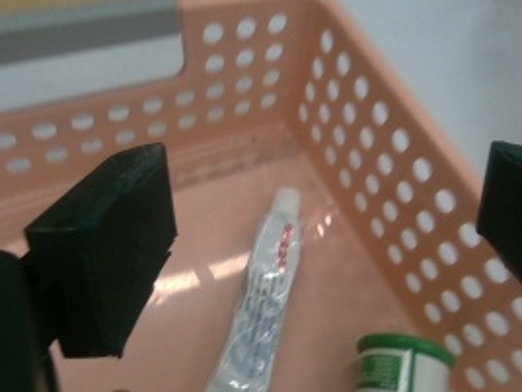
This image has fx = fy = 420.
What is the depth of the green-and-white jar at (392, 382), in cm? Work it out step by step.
Physical span ≈ 3.1 cm
Opposite edges: (361, 379), (446, 388)
Span in pixels = √((446 - 361)² + (388 - 379)²) = 85 px
Depth = focal length · physical span / span in pixels = 420 · 3.1 / 85 = 15.3 cm
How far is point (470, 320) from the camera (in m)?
0.163
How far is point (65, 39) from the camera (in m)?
0.151
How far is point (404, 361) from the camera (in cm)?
15.3
